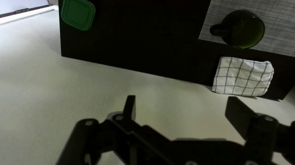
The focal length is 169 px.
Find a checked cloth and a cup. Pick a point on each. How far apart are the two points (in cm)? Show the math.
Checked cloth: pixel (243, 76), depth ≈ 62.5 cm
Cup: pixel (244, 32), depth ≈ 48.2 cm
Offset across the image ≈ 14.4 cm
Depth offset = 62.5 - 48.2 = 14.3 cm
Distance = sqrt(offset across the image^2 + depth offset^2) = sqrt(14.4^2 + 14.3^2) = 20.3 cm
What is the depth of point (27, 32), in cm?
73.5
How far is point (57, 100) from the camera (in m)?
0.438
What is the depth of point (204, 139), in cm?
42.2
